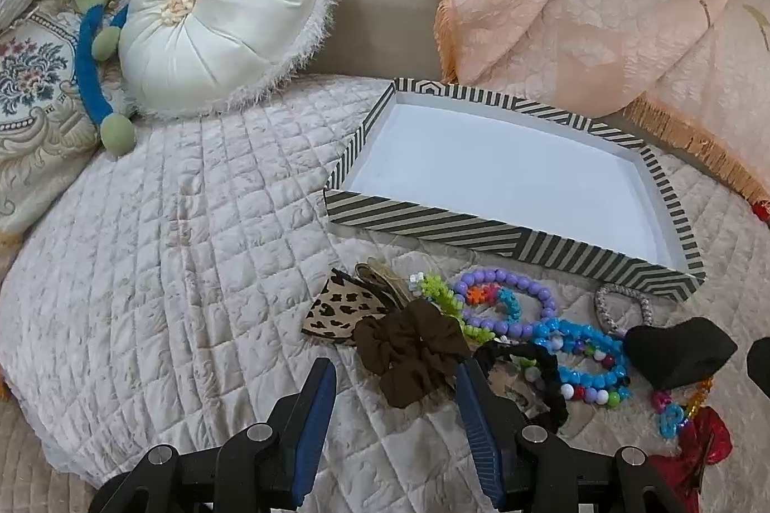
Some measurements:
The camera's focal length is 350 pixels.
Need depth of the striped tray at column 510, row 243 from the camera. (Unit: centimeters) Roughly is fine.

24 centimeters

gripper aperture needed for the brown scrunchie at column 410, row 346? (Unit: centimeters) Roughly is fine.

5 centimeters

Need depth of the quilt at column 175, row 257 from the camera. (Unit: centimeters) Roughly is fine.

25 centimeters

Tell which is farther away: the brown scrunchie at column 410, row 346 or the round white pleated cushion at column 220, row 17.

the round white pleated cushion

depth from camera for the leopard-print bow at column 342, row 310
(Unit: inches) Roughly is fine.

9 inches

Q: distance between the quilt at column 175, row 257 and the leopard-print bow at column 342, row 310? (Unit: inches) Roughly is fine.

6 inches

